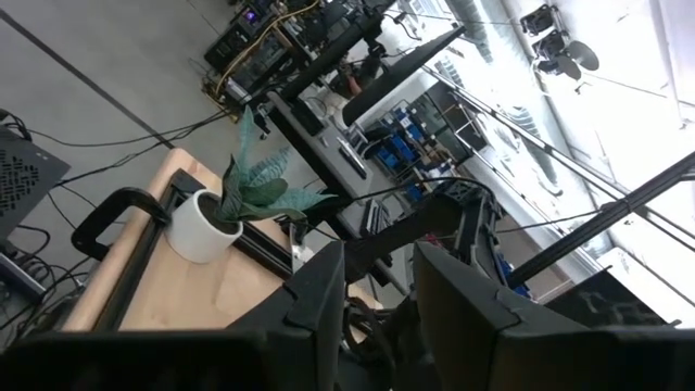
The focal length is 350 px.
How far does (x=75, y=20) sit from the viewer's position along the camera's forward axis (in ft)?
7.518

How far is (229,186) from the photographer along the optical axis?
51.6 cm

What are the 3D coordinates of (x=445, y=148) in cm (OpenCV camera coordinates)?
(136.9, -72.6, 503.2)

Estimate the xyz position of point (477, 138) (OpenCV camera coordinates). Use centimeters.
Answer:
(180.5, -85.8, 497.6)

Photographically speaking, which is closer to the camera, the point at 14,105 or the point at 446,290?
the point at 446,290

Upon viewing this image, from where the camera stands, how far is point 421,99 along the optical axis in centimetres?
503.8

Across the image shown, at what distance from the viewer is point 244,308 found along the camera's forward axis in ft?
1.896

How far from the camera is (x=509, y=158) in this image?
4910mm

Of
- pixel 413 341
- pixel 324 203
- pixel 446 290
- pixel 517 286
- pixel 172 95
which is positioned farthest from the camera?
pixel 172 95

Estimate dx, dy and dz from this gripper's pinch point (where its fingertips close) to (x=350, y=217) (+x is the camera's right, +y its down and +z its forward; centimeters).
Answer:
(-1.0, 4.3, 104.9)

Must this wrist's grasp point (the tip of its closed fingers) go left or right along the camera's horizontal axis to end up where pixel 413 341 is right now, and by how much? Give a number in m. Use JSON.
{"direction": "right", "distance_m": 0.049}

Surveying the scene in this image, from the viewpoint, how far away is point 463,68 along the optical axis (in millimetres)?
4946

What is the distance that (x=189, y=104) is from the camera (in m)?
2.855

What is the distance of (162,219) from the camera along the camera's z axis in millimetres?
515

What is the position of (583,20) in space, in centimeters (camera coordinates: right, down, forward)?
(216.5, -165.8, 321.6)

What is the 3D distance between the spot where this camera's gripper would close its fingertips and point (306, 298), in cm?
4.4

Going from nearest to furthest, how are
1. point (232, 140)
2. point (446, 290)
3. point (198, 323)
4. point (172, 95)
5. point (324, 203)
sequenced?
point (446, 290) < point (198, 323) < point (324, 203) < point (172, 95) < point (232, 140)

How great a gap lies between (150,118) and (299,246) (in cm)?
197.9

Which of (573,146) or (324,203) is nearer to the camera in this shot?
(324,203)

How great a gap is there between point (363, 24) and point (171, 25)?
11.251 feet

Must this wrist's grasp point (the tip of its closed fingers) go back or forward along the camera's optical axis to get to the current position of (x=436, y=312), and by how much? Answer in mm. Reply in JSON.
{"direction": "back", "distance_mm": 23}

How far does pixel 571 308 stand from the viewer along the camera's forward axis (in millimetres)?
2380

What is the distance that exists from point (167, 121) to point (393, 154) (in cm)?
325.6

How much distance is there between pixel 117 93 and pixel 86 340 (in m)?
2.651

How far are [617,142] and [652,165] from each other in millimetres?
415

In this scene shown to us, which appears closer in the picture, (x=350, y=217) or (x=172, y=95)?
(x=350, y=217)

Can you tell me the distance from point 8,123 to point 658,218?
3885mm
